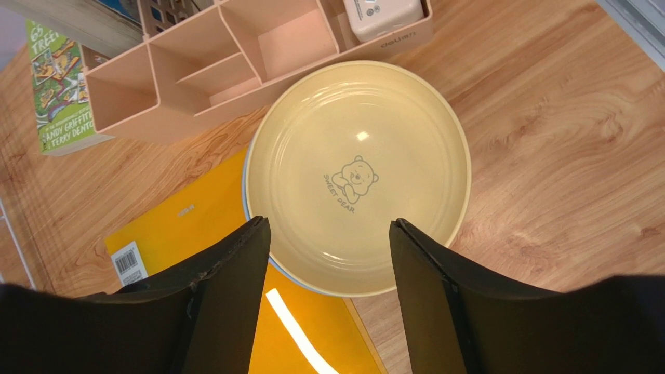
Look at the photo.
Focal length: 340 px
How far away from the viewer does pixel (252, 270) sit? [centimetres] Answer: 12
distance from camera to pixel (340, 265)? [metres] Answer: 0.30
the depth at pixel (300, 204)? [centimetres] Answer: 32
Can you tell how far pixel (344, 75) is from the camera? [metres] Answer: 0.29
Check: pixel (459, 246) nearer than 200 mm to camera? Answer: No.
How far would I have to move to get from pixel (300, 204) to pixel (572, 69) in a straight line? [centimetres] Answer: 26
